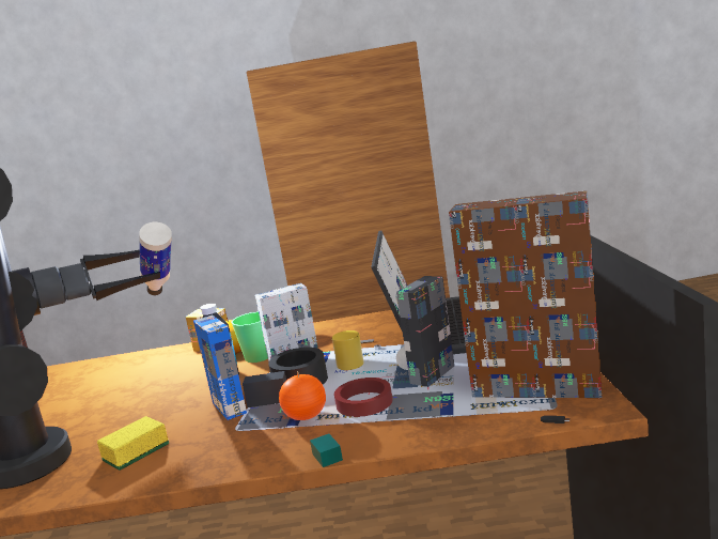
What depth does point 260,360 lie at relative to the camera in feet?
4.548

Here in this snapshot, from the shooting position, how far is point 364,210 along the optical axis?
225.3 cm

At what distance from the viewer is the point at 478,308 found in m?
1.042

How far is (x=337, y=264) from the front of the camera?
2.296 m

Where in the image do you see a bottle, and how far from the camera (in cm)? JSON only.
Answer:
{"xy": [155, 253], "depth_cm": 119.1}

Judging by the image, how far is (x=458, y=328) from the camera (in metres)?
1.356

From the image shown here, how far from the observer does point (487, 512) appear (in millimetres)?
2023

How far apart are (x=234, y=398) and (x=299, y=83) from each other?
1289 mm

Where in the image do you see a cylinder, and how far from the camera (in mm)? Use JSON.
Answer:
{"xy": [347, 350], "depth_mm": 1261}

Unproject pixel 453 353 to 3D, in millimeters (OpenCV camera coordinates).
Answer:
(178, 158, 1266)

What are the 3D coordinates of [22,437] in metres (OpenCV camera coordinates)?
(-0.538, 0.269, 1.049)

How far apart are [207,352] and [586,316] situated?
61.5cm

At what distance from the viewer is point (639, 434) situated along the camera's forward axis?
3.142 ft

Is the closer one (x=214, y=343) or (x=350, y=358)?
(x=214, y=343)

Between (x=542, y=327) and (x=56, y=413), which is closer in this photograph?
(x=542, y=327)

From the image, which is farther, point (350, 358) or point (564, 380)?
point (350, 358)

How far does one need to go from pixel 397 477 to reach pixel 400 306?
1.310 m

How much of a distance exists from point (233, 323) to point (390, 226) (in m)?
1.001

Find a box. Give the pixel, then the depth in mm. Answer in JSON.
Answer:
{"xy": [528, 296], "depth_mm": 1012}

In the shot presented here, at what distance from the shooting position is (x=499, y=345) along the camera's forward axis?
1.049 metres
